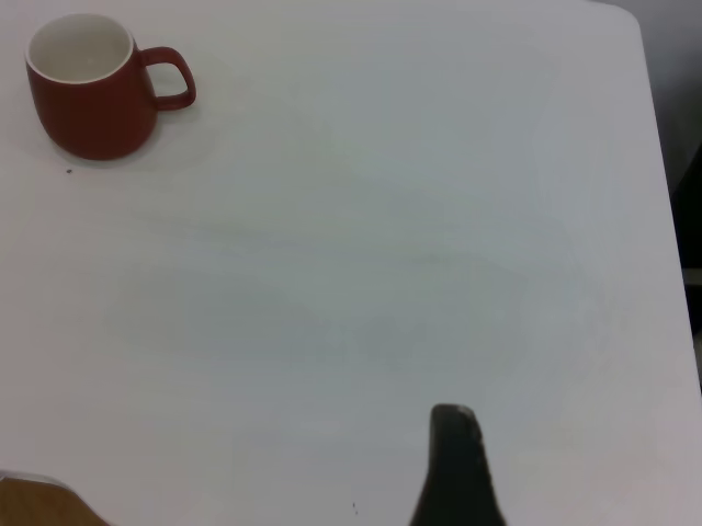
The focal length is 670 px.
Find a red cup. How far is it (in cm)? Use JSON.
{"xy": [93, 93], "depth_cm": 49.9}
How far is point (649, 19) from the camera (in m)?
0.752
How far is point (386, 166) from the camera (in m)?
0.589
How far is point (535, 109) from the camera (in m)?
0.637
